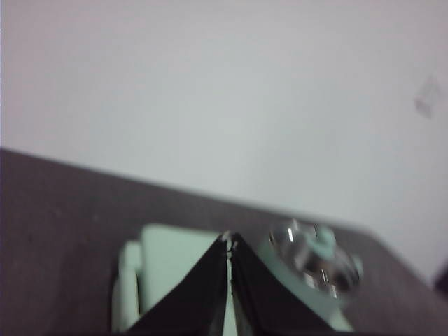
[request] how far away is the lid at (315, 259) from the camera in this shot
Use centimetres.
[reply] approx. 49.9 centimeters
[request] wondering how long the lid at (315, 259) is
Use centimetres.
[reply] approx. 14.2 centimeters
